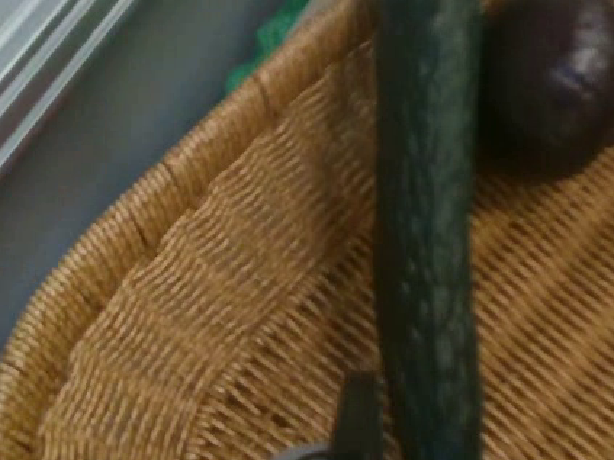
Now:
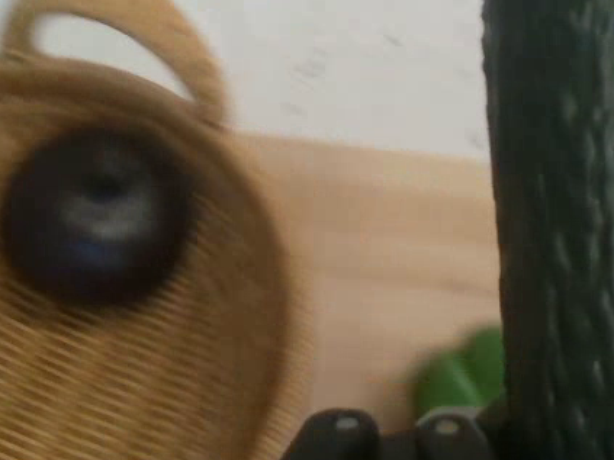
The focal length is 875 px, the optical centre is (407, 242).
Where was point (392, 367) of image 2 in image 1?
out of view
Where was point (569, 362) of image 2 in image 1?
moved
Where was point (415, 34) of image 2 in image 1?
out of view
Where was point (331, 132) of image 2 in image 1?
out of view
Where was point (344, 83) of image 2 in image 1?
out of view
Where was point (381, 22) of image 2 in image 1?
out of view
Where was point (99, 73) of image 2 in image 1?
out of view
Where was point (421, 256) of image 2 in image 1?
out of view
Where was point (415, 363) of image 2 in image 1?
out of view
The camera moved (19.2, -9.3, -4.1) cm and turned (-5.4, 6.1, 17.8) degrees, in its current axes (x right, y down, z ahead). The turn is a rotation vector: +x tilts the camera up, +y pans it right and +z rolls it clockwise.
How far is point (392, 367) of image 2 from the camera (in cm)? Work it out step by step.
Match in image 1: out of view, so can't triangulate
Estimated depth ~ 37.6 cm
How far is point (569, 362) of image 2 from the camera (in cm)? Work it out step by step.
Match in image 1: it moved, so can't triangulate
Estimated depth ~ 12.9 cm
